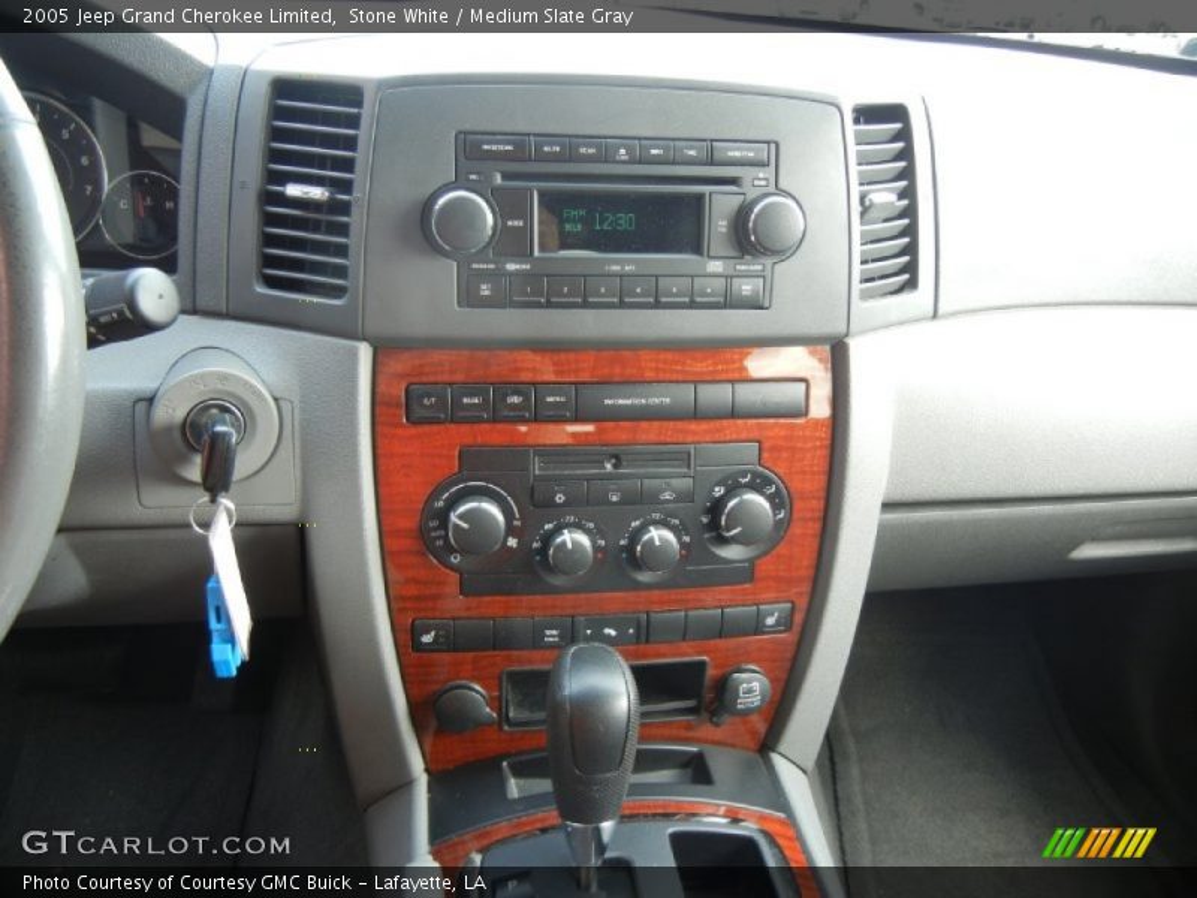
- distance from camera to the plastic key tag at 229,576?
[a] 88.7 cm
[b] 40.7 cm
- a
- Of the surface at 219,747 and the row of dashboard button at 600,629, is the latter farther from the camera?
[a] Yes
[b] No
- b
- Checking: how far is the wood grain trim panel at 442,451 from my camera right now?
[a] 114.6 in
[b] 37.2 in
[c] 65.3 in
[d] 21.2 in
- b
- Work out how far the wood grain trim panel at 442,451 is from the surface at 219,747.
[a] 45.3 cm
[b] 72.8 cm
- a
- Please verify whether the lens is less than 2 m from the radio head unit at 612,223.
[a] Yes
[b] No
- a
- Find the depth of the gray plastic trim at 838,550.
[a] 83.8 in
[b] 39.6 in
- b
